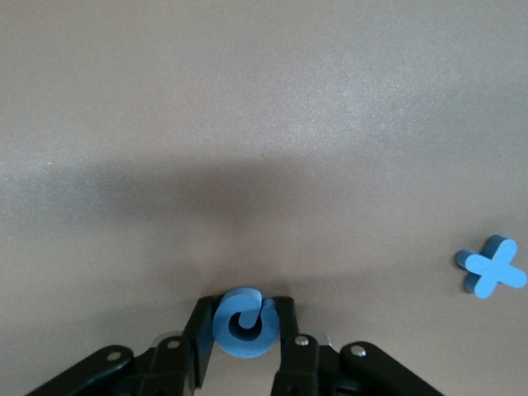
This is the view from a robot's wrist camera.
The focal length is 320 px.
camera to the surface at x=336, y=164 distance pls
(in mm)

145

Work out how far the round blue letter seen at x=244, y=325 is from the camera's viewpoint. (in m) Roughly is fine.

0.15

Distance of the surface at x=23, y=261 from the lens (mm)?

152

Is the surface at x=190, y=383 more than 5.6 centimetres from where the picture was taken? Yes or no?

yes

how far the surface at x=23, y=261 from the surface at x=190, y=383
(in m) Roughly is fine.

0.10

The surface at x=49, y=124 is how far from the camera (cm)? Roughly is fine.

14

